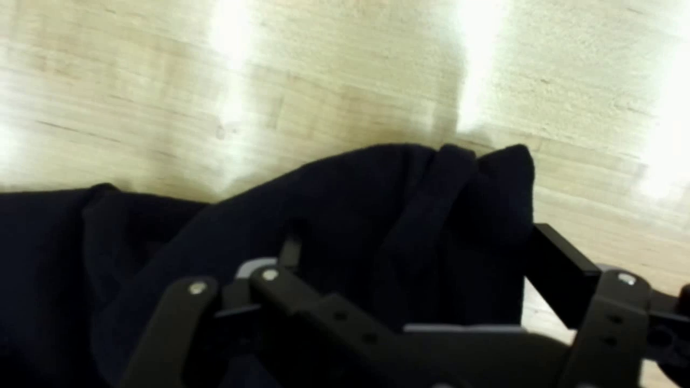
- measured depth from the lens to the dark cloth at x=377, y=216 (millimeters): 156
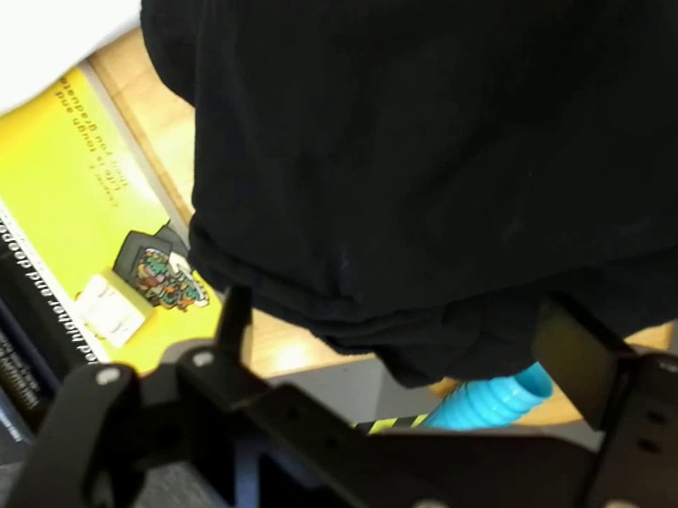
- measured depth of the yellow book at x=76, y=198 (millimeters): 369
